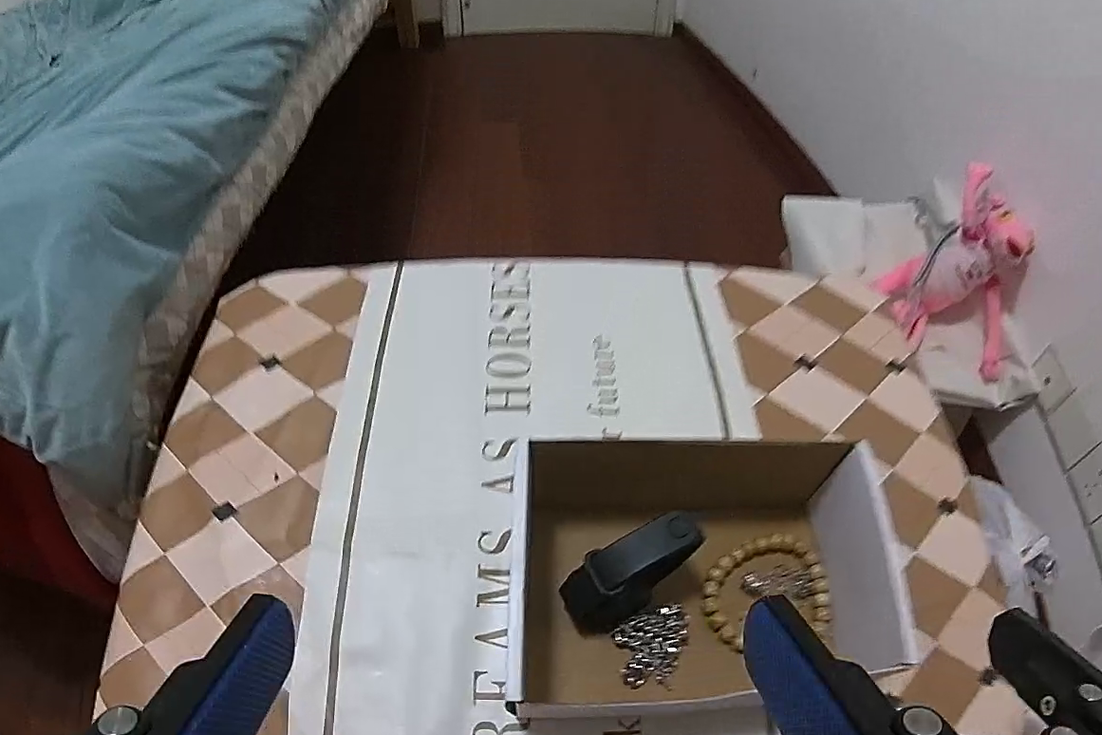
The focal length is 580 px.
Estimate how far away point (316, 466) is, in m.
0.343
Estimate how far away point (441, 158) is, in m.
1.351
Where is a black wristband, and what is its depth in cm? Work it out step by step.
Position in the image: (630, 568)
Edge pixels: (566, 612), (702, 528)
Size in the image = √((702 - 566)² + (612 - 528)²) = 160 px
True size ≈ 7.6 cm
Depth = focal length × true size / size in the image = 580 × 7.6 / 160 = 27.6 cm
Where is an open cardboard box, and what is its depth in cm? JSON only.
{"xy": [858, 497], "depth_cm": 25.8}
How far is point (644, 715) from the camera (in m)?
0.259
